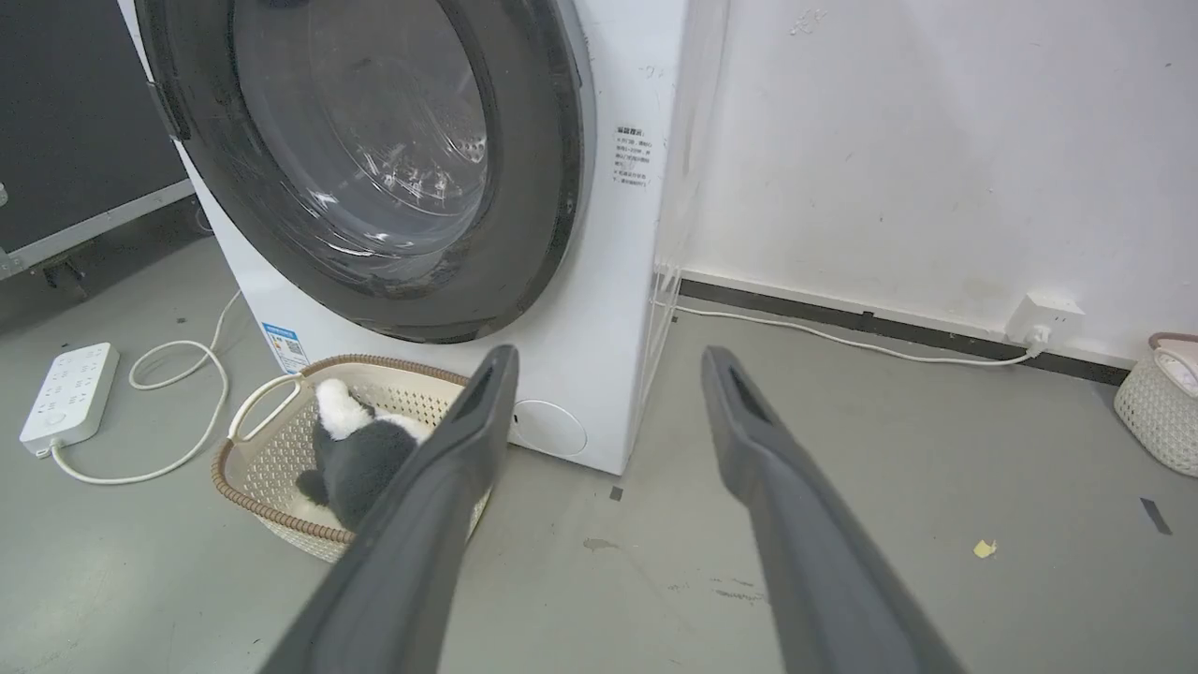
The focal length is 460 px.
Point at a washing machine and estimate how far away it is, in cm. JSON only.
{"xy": [443, 146], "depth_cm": 48.4}
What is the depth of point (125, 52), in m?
0.90
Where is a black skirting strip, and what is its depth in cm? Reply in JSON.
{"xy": [737, 298], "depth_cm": 101.3}
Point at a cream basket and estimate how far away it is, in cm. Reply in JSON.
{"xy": [259, 461], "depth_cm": 55.8}
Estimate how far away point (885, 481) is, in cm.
68.9
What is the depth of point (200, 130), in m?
0.48
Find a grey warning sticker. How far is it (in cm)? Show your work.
Location: (634, 146)
Edges: (631, 185), (634, 126)
Size in pixels = sqrt((634 - 631)**2 + (185 - 126)**2) = 59 px
Real size ~ 4.6 cm
Depth = focal length * real size / size in pixels = 460 * 4.6 / 59 = 35.9 cm
